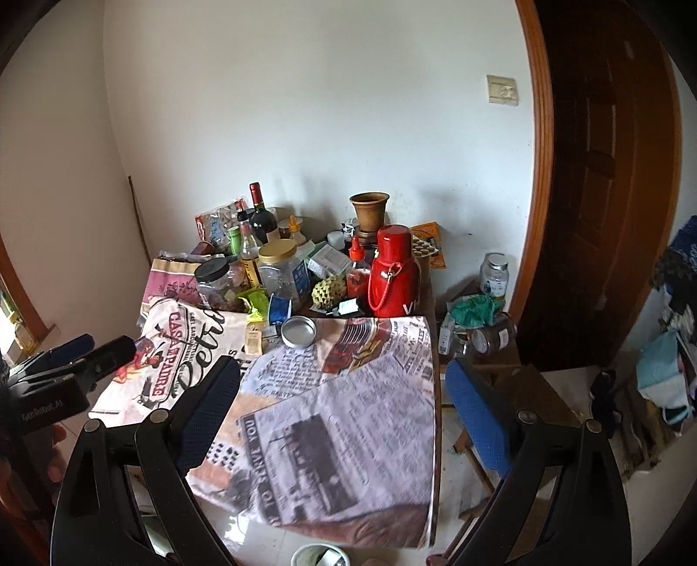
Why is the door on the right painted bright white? The door on the right isn't white; it's dark brown.
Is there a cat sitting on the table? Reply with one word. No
What's the range from the camera to the point seen at (x=279, y=310)? Spell it out. Fifty-seven centimetres.
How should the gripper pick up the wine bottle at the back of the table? Grip it gently but firmly around the body and lift it straight up, keeping it upright and clear of the crowded items around it.
From the small tan box seen at (x=254, y=340), how far is the point seen at (x=279, y=310)? Spell it out. Nine centimetres.
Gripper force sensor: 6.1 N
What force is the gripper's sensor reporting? The gripper's force sensor is reporting 6.1 N.
